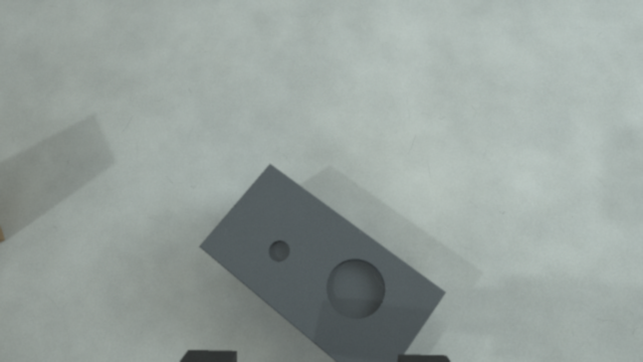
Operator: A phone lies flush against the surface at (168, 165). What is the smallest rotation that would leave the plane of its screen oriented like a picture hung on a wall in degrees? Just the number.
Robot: 90
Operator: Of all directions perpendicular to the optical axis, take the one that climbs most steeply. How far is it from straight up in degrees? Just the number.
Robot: 70
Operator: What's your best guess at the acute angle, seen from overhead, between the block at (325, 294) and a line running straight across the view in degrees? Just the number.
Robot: 38
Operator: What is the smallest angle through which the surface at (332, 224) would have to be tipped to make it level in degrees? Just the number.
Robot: 0
